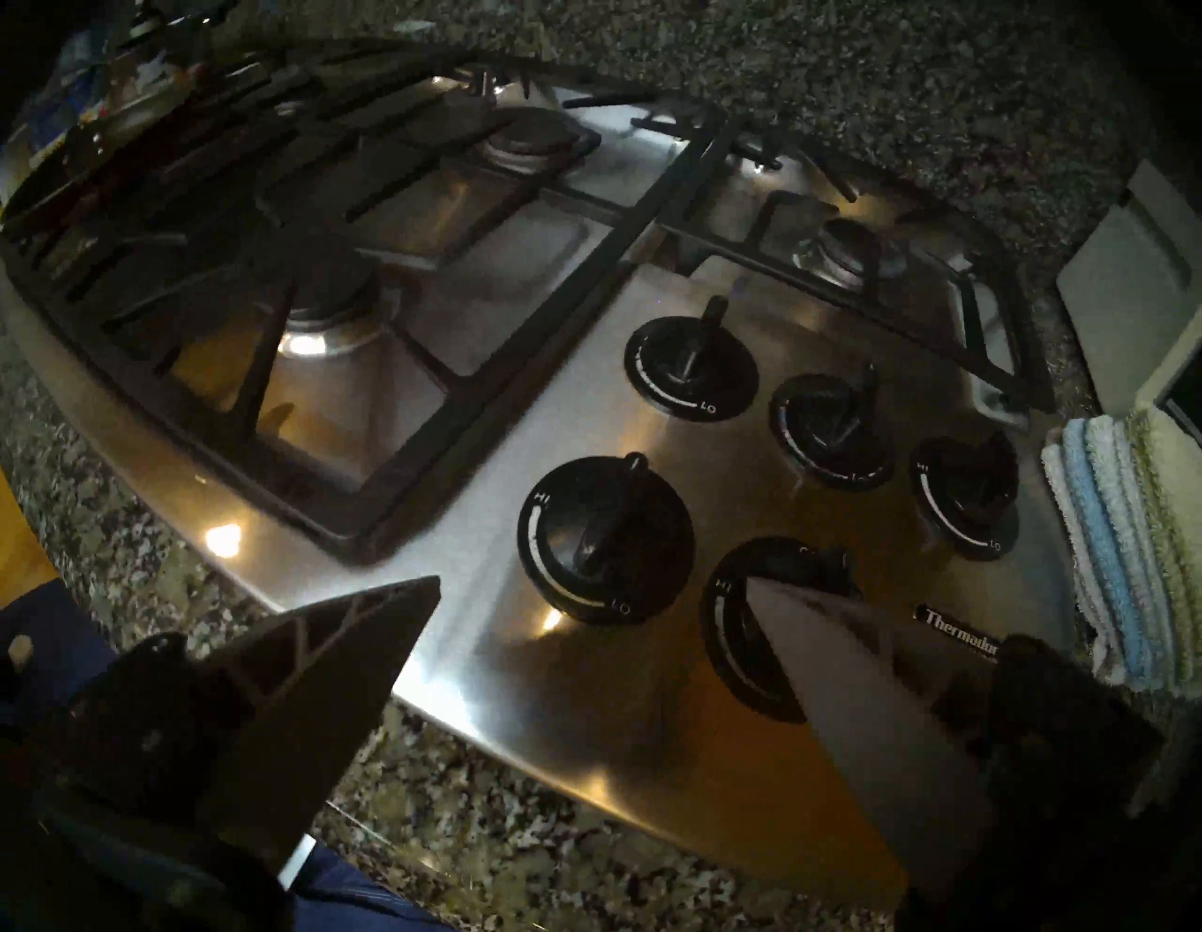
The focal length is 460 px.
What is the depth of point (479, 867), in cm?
12.3
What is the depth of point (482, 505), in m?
0.18
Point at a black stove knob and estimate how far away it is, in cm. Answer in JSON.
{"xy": [603, 525], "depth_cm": 17.2}
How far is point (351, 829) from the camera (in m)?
0.12
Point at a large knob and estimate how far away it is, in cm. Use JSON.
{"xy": [966, 486], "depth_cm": 19.4}
